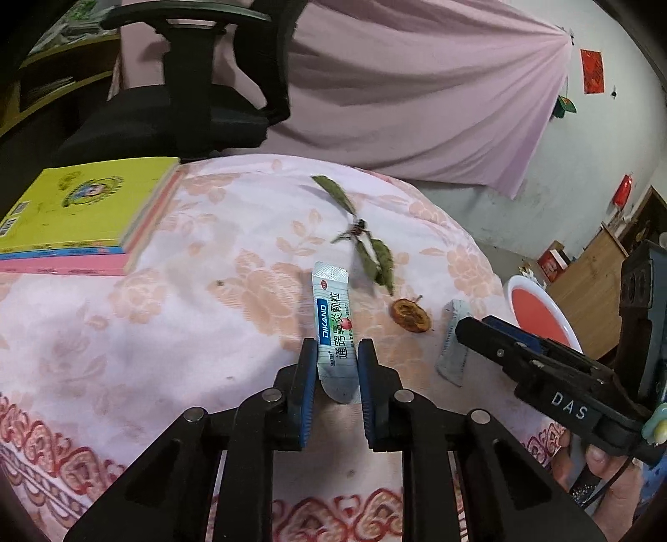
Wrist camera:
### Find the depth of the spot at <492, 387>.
Approx. 14.4 centimeters.

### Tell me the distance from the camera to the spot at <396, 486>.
Approx. 8.7 centimeters.

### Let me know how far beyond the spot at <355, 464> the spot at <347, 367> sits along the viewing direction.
Approx. 3.0 centimeters.

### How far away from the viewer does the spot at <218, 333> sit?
Approx. 11.4 centimeters.

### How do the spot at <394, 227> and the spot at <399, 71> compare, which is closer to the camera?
The spot at <394, 227>.

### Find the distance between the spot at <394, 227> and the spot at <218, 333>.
Approx. 16.8 centimeters.

